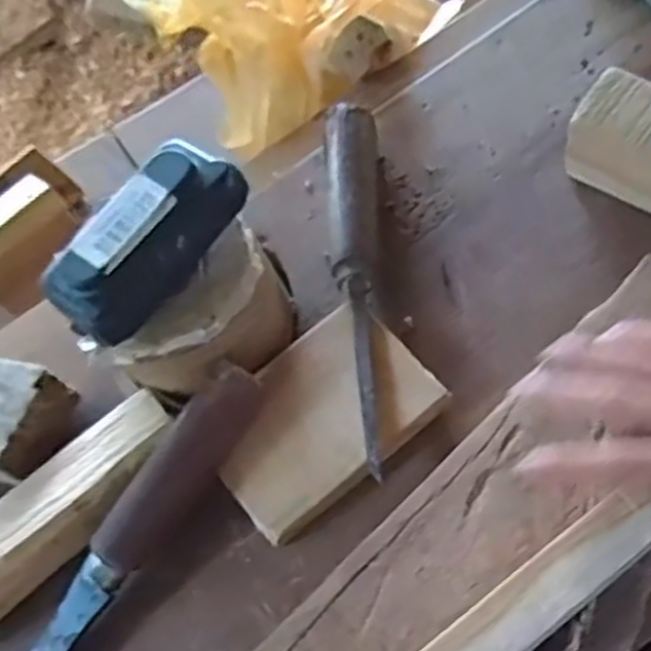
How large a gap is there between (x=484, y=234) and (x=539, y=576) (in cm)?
22.9

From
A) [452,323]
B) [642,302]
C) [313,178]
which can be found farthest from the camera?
[313,178]

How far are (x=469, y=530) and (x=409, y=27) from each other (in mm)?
485

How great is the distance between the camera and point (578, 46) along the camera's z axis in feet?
1.709

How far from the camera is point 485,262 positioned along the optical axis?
1.500 feet

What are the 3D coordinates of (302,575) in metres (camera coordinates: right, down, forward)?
(-0.012, 0.133, 0.399)

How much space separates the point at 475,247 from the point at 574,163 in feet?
0.257

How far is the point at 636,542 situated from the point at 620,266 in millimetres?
195

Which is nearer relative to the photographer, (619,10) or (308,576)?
(308,576)

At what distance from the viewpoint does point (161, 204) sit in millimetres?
394

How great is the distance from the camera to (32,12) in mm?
1922

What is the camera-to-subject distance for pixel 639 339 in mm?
335

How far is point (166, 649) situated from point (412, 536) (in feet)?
0.477

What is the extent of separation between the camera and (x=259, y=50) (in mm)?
596

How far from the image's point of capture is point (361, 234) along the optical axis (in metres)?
0.454

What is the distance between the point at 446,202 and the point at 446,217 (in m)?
0.011

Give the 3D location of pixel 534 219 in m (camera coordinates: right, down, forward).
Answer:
(0.129, -0.065, 0.465)

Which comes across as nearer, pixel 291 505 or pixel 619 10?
pixel 291 505

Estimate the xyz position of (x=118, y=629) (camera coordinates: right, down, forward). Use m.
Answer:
(-0.108, 0.161, 0.408)

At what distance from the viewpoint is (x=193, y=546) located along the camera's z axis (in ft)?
1.352

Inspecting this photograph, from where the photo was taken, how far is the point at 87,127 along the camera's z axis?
6.026ft

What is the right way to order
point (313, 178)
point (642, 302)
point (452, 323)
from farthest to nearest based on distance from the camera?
point (313, 178)
point (452, 323)
point (642, 302)
